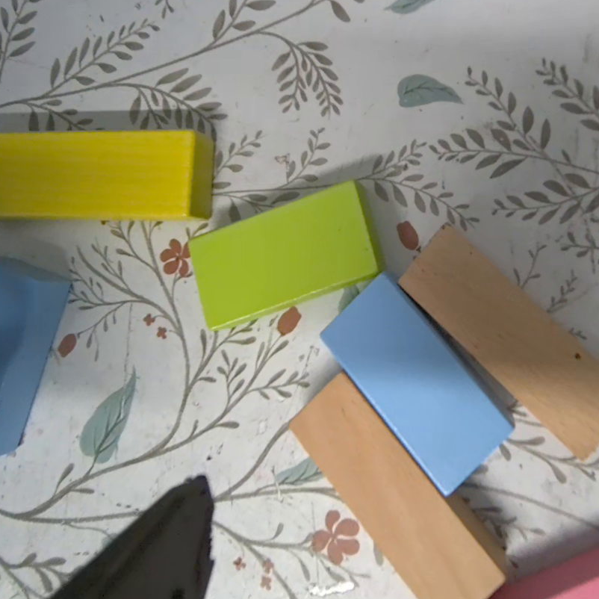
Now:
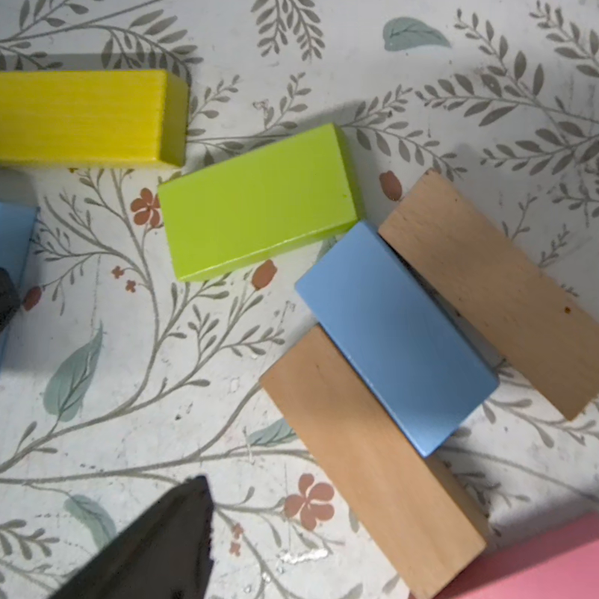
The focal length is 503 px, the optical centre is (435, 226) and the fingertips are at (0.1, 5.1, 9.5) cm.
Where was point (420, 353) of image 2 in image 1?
[439, 396]
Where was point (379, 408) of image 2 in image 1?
[401, 449]
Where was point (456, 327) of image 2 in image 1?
[472, 371]
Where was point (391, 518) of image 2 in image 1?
[414, 552]
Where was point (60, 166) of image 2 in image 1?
[92, 219]
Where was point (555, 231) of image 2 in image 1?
[563, 278]
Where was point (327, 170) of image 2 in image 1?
[349, 226]
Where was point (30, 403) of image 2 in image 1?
[67, 446]
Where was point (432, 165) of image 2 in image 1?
[447, 217]
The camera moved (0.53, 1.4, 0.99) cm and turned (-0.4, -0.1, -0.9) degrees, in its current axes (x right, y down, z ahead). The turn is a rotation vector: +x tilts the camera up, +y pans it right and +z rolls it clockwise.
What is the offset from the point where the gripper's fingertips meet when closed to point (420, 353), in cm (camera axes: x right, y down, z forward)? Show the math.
In image 1: (439, 396)
Lens distortion: small
With the camera's turn undone = (439, 396) rotated by (0.4, 0.1, 0.9) degrees = (437, 392)
Parallax in y = 392 - 353 = 39 px
Pixels from centre = 392 - 226 = 166 px
Depth = (focal length × move down - pixels from centre × move ahead) / parallax = (503 × 1.4 - 166 × 0.99) / 39 = (704.2 - 164.34) / 39 = 539.86 / 39 = 13.8 cm
Right of the camera ≈ -0.4 cm
Down from the camera ≈ 3.2 cm
From the fingertips = (right, down, depth) - fingertips = (-0.4, 3.2, 13.8) - (0.1, 5.1, 9.5) = (-0.5, -1.9, 4.3) cm
Would closing now pinch that exact spot? no
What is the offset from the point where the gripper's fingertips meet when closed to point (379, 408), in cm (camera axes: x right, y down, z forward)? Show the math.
In image 1: (401, 449)
Lens distortion: small, but non-square pixels can throw off triangulation
Depth ≈ 14.6 cm
Right of the camera ≈ -1.6 cm
Down from the camera ≈ 4.9 cm
From the fingertips = (right, down, depth) - fingertips = (-1.6, 4.9, 14.6) - (0.1, 5.1, 9.5) = (-1.7, -0.2, 5.1) cm
Would closing now pinch that exact spot? no
